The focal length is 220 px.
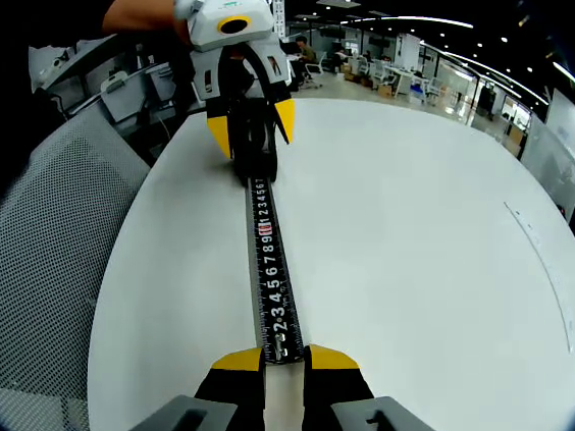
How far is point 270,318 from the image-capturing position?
0.388 feet

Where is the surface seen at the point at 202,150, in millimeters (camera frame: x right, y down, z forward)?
(-132, -105, 309)

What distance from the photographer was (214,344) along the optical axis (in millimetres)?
118

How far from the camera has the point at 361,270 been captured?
15.7 centimetres

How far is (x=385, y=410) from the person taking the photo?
0.039 meters

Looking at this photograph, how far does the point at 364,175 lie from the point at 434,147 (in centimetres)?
22.9

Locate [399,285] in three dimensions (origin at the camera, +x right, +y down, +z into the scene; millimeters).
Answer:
(88, 53, 146)

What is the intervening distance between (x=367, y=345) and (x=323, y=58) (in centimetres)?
555.1

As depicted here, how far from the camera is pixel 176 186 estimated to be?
244mm

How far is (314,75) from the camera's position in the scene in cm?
409.8

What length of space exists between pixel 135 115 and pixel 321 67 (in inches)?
182.60

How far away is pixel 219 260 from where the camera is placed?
166 mm

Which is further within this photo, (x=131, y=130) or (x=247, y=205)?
(x=131, y=130)

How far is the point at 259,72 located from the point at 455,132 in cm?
56.0

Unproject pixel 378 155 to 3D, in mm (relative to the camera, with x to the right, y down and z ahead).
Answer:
(131, -90, 285)

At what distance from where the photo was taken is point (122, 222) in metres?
0.236

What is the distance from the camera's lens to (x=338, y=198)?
217mm

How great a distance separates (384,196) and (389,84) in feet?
14.923

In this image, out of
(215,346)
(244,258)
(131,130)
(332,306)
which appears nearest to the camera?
(215,346)

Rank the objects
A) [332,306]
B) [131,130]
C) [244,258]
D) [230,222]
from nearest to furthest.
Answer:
[332,306]
[244,258]
[230,222]
[131,130]

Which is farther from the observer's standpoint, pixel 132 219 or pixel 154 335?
pixel 132 219

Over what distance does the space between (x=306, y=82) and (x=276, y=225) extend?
14.360ft

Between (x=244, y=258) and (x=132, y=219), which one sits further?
(x=132, y=219)
